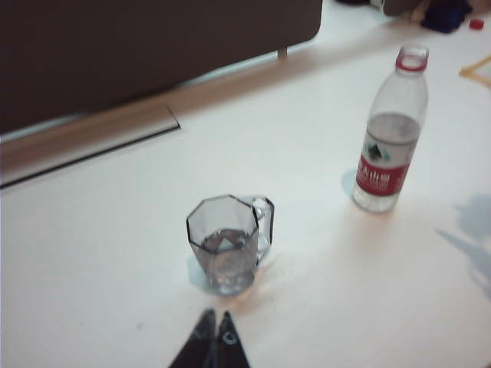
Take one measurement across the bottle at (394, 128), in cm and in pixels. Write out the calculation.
Physical span: about 6.1 cm
Endpoints: (368, 119), (418, 136)
Span in pixels = sqrt((418 - 368)^2 + (136 - 119)^2) = 53 px
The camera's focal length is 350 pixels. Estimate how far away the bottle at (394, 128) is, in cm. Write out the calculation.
Depth = focal length * physical span / span in pixels = 350 * 6.1 / 53 = 40.3 cm
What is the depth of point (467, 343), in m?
0.378
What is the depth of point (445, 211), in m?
0.505
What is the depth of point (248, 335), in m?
0.396
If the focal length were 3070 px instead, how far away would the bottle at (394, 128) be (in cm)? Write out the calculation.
Depth = focal length * physical span / span in pixels = 3070 * 6.1 / 53 = 353.3 cm
